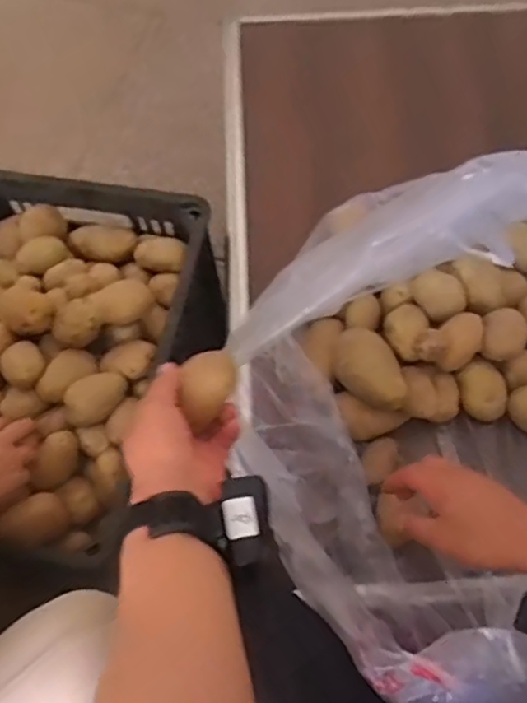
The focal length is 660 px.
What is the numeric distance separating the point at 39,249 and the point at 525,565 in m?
0.707

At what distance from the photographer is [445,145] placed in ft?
3.381

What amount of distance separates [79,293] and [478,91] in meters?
0.669

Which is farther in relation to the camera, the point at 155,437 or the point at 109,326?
the point at 109,326

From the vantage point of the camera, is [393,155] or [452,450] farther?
[393,155]

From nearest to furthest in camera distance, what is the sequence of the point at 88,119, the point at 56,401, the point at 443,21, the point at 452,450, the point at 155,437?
the point at 155,437 < the point at 452,450 < the point at 56,401 < the point at 443,21 < the point at 88,119

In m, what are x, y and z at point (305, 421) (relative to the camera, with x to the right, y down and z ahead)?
(0.045, 0.077, 0.688)

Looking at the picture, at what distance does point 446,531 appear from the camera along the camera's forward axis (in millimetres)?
527

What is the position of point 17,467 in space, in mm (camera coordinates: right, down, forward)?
(-255, 125, 694)

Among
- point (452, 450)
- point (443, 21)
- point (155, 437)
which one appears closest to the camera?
point (155, 437)

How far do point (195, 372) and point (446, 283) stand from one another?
318 mm

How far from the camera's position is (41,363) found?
789mm

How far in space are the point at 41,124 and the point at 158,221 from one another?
2.333ft

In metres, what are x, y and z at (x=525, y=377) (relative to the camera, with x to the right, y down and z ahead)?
(0.289, 0.031, 0.710)

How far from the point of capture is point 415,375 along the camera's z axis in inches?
27.13

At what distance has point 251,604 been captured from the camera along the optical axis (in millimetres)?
453

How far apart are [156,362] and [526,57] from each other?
2.375ft

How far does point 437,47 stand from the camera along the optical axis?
40.34 inches

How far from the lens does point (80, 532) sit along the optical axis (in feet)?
2.506

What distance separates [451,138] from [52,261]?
61.0 centimetres

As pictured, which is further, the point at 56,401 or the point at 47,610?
the point at 56,401

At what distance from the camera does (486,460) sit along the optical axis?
27.55 inches

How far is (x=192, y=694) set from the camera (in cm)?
34.5
